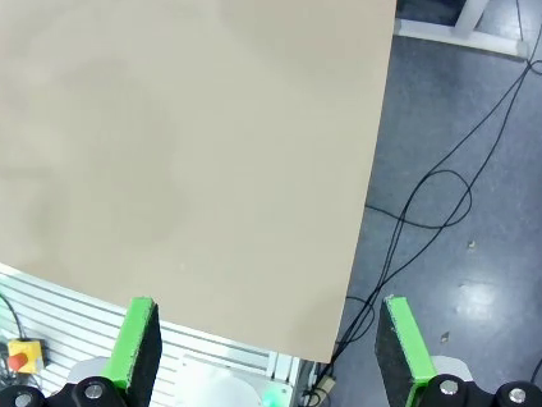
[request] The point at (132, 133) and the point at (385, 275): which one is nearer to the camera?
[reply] the point at (132, 133)
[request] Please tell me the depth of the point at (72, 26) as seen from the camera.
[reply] 800 mm
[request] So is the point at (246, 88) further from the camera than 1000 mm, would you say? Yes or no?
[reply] no
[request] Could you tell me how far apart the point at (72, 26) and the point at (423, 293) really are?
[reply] 1338 mm
